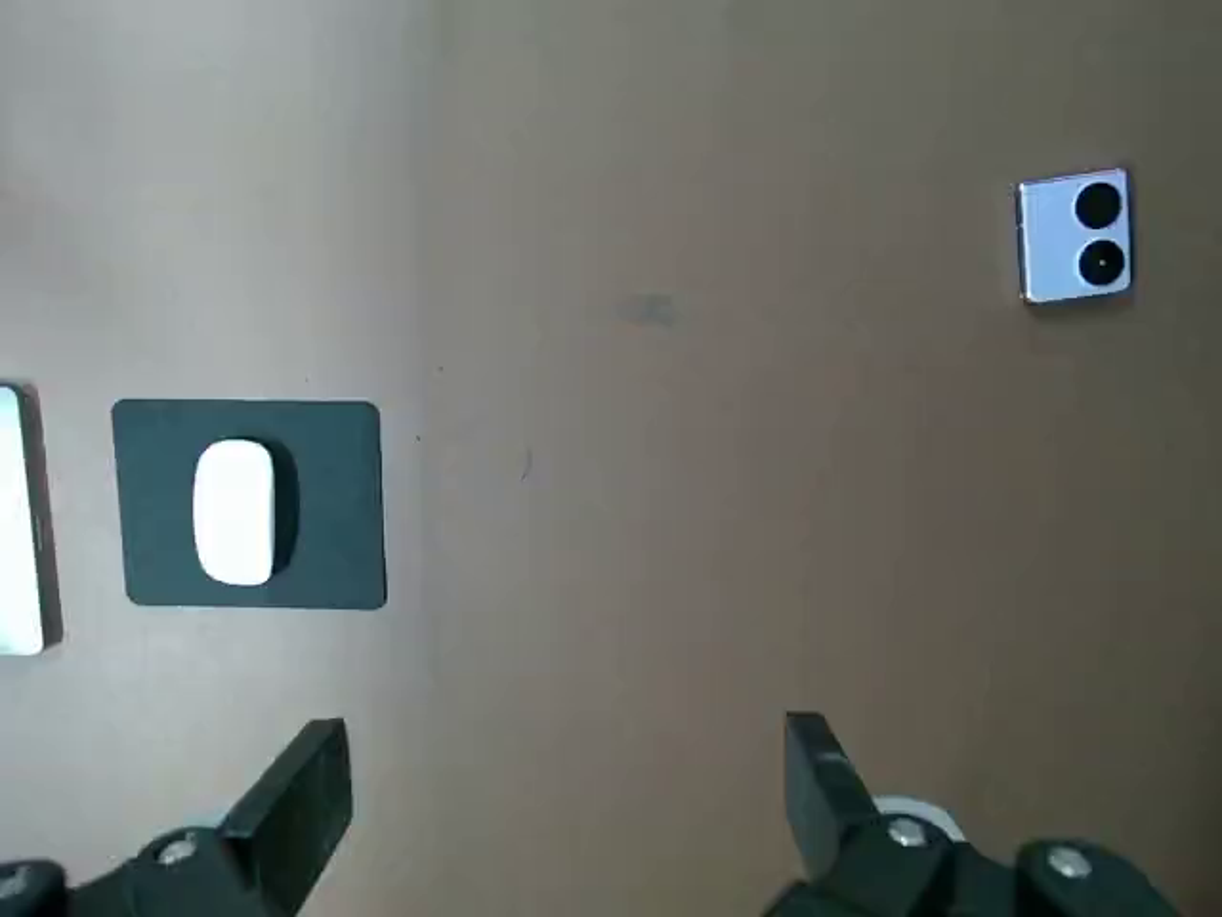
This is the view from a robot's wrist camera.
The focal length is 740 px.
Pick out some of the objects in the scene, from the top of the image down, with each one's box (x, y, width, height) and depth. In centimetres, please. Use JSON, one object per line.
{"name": "white rectangular device", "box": [1018, 168, 114, 136], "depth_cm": 52.4}
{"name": "white rectangular device", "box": [0, 386, 46, 269], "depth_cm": 58.4}
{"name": "dark gray mouse pad", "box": [113, 399, 273, 210], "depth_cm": 56.6}
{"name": "white computer mouse", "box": [193, 439, 82, 147], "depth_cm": 55.5}

